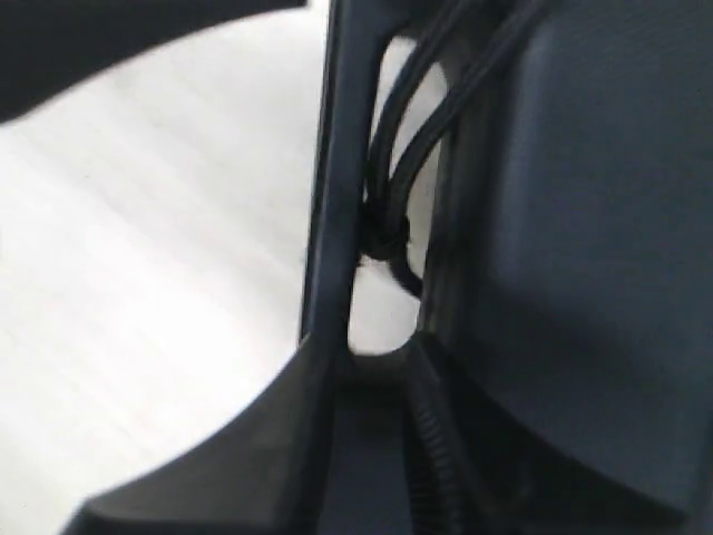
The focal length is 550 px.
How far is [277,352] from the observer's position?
0.29m

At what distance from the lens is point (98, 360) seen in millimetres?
331

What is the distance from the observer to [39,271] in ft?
1.12

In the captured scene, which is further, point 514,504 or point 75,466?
point 75,466

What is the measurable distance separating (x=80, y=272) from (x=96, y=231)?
0.091 ft

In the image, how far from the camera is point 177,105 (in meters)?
0.30

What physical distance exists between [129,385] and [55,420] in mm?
63

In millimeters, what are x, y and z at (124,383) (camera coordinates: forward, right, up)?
(327, -136, -82)

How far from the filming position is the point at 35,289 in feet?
1.12

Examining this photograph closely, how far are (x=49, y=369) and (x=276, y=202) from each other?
0.612 ft

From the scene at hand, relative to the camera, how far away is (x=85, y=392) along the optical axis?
1.103 feet

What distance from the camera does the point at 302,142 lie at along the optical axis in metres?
0.28

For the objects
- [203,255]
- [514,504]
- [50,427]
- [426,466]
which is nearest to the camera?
[514,504]

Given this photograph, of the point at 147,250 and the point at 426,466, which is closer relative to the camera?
the point at 426,466

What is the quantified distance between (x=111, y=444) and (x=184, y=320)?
0.09 metres

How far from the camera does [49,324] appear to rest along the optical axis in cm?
34.1

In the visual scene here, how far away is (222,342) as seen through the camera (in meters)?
0.30

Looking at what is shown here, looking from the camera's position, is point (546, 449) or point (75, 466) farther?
point (75, 466)

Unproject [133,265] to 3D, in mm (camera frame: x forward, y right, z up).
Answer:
(320, -129, -12)

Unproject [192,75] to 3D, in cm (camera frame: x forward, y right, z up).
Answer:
(30.0, -8.9, 9.2)

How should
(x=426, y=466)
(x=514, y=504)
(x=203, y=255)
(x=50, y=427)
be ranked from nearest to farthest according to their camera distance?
(x=514, y=504) < (x=426, y=466) < (x=203, y=255) < (x=50, y=427)

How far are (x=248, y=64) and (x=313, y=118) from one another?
0.154ft

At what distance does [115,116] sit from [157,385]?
156 millimetres
